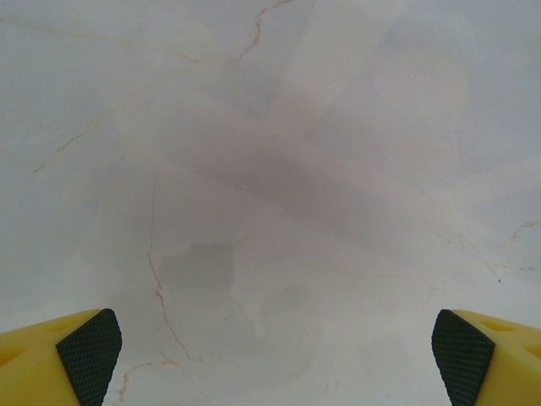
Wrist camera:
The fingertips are 59 millimeters off the tabletop.
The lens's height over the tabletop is 155 millimeters.
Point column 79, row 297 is 0 millimeters above the tabletop.
